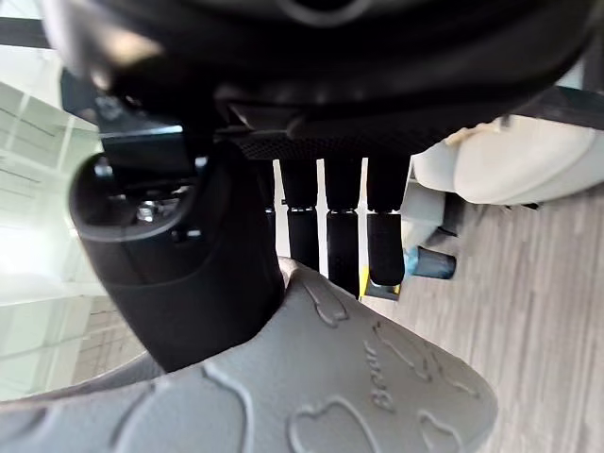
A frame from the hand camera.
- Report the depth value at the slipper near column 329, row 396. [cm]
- Approximately 6.2 cm
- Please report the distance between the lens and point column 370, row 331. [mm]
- Approximately 79 mm
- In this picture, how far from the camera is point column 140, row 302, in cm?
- Approximately 6.4 cm
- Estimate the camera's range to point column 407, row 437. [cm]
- Approximately 6.5 cm
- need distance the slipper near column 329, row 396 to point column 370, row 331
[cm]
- Approximately 2.2 cm
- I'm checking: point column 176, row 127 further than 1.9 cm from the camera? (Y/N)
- Y
